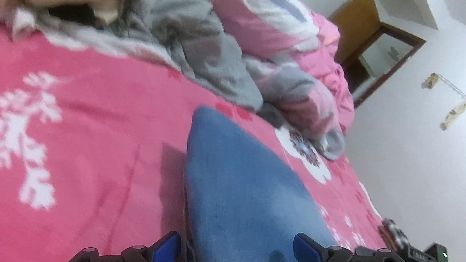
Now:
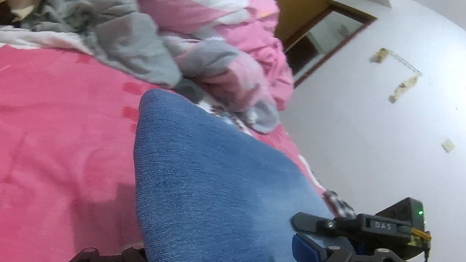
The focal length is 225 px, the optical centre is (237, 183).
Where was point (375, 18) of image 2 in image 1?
[425, 41]
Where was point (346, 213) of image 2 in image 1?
[402, 242]
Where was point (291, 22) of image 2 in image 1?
[345, 45]
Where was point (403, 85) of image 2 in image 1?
[453, 112]
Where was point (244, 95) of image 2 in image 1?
[319, 123]
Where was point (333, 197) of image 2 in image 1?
[391, 225]
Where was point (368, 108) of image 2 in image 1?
[421, 136]
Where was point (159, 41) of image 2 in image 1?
[243, 64]
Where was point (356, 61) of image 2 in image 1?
[409, 86]
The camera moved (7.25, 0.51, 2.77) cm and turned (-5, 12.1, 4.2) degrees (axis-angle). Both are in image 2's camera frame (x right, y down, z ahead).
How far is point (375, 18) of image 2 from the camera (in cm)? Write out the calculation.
Match in image 1: (425, 41)
Lens distortion: too large to triangulate
Depth ≈ 163.9 cm
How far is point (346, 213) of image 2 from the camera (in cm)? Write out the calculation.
Match in image 1: (402, 242)
Lens distortion: too large to triangulate
Depth ≈ 70.2 cm
